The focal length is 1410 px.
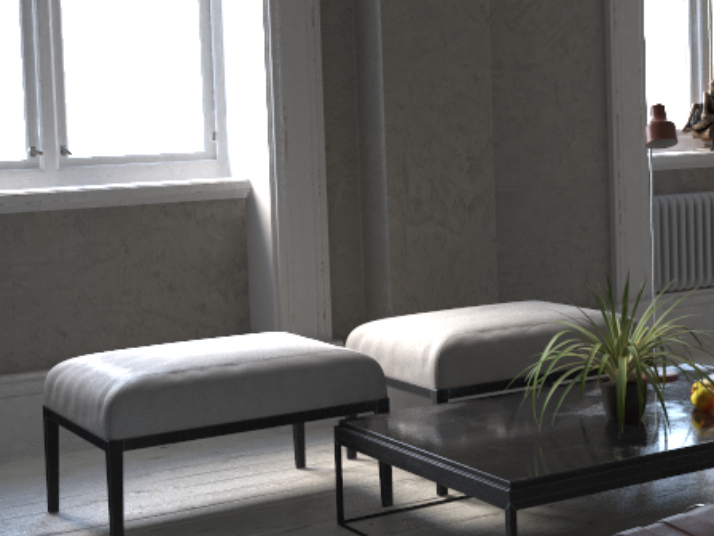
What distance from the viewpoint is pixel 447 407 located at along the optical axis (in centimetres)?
401

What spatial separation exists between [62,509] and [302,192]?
144cm

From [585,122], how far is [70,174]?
205cm

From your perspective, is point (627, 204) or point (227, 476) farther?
point (627, 204)

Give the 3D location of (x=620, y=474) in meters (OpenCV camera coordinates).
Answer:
(0.62, 0.49, 3.33)

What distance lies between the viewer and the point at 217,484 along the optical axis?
14.6 ft

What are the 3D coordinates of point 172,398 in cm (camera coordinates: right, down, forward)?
(-48, 34, 375)

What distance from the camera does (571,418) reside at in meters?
3.79

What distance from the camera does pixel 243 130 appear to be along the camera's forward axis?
520 centimetres

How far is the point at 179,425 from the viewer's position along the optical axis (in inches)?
148

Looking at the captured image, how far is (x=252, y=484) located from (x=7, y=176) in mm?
1436

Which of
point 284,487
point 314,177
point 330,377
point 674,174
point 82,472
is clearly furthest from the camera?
point 674,174

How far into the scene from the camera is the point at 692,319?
20.7 feet

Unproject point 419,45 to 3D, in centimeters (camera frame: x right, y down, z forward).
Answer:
(23, -80, 506)

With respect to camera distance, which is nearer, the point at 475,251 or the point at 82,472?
the point at 82,472

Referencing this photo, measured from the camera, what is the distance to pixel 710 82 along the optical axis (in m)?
6.47

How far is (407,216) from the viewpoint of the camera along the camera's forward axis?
5.09 m

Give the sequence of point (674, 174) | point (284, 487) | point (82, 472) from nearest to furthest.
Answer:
1. point (284, 487)
2. point (82, 472)
3. point (674, 174)

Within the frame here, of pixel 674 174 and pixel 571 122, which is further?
pixel 674 174

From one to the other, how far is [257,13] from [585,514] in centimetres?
216

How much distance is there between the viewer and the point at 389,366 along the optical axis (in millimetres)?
4367

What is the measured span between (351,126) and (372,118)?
118 millimetres

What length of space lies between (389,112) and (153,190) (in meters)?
0.88
